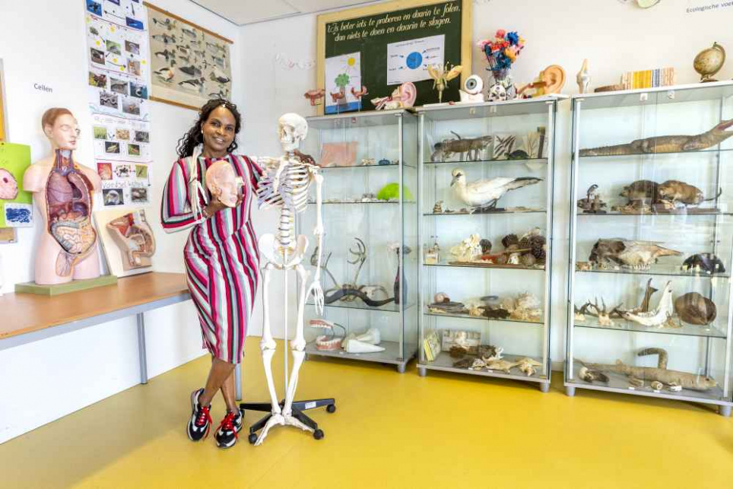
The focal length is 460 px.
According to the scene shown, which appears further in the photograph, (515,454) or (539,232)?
(539,232)

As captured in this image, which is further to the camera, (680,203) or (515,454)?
(680,203)

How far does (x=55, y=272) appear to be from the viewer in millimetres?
2602

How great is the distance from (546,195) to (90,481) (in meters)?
3.28

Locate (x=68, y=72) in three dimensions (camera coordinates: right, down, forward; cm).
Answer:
(-189, -109, 292)

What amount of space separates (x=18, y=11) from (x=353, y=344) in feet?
10.2

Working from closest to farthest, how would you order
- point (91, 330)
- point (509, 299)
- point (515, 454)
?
point (515, 454) → point (91, 330) → point (509, 299)

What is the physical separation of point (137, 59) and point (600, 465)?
395cm

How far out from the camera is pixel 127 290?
8.77 feet

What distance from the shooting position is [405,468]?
7.65ft

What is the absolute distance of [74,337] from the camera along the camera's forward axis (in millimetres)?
2955

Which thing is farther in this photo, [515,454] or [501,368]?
[501,368]

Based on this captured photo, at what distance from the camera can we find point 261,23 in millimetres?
4430

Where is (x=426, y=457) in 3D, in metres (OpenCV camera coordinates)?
(0.31, 1.12, 2.43)

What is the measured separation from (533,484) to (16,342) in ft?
7.53

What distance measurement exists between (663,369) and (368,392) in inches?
80.7

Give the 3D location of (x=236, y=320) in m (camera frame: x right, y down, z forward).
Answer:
(-0.72, 0.42, 2.54)

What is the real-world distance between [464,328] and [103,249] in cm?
277

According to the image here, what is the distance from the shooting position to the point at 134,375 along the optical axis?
3.43 meters

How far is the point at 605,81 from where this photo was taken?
11.2 feet

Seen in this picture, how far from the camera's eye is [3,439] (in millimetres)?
2592

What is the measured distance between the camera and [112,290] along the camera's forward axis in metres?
2.69

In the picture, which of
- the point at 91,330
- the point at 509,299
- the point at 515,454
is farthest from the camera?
the point at 509,299
